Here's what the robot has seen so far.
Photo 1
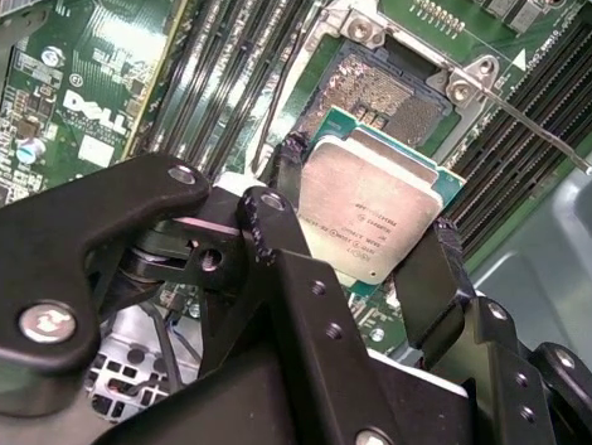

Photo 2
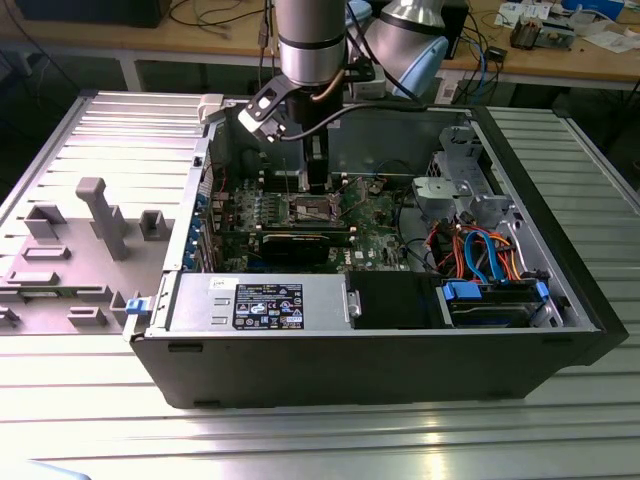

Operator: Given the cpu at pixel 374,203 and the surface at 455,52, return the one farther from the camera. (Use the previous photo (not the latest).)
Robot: The surface at 455,52.
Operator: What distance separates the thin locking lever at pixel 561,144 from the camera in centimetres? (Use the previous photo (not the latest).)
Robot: Approximately 20.2 cm.
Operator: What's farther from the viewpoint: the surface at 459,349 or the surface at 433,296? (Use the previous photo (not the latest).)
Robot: The surface at 433,296.
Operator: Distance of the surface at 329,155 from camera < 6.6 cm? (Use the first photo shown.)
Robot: No.
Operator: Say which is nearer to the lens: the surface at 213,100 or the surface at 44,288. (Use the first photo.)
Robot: The surface at 44,288.
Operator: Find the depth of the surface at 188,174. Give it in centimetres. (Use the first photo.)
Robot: Approximately 10.8 cm.
